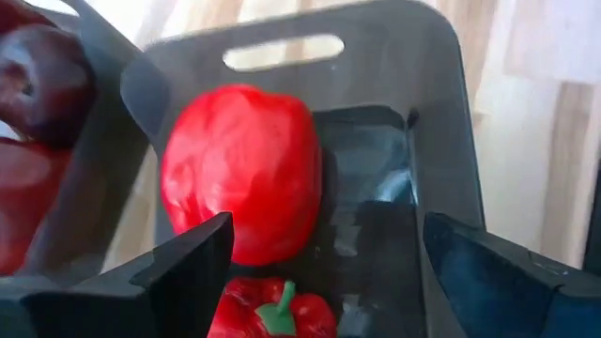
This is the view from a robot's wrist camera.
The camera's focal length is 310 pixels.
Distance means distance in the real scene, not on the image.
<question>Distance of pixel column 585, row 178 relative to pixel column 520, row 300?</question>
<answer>It's about 5.7 inches.</answer>
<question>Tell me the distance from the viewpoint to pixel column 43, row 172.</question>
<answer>6.8 inches, roughly.</answer>
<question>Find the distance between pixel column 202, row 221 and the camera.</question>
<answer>Close to 5.1 inches.</answer>
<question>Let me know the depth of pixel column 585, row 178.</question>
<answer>I'd estimate 6.3 inches.</answer>
